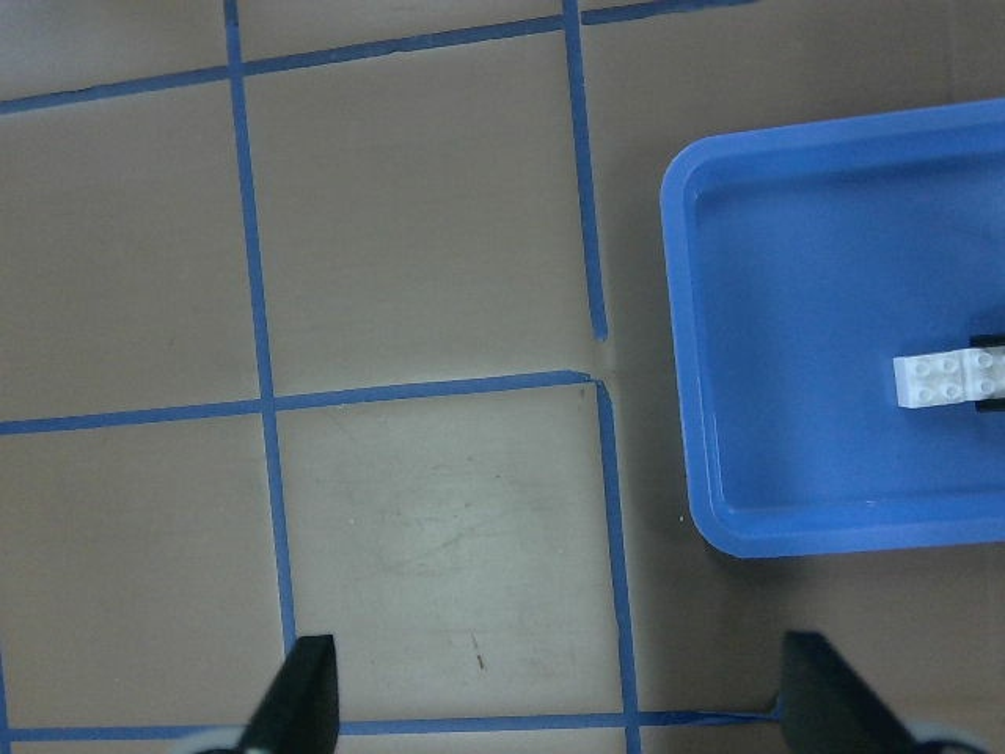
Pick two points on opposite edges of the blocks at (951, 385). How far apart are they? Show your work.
Actual size ≈ 3.3 cm
Opposite edges: (948, 351), (954, 404)
Apparent size = √((954 - 948)² + (404 - 351)²) = 53 px
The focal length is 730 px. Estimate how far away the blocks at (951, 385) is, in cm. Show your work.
Depth = focal length × actual size / apparent size = 730 × 3.3 / 53 = 45.5 cm
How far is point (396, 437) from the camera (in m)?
0.518
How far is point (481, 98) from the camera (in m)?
0.504
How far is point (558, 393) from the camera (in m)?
0.502
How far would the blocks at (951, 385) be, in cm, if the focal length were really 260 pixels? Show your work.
Depth = focal length × actual size / apparent size = 260 × 3.3 / 53 = 16.2 cm
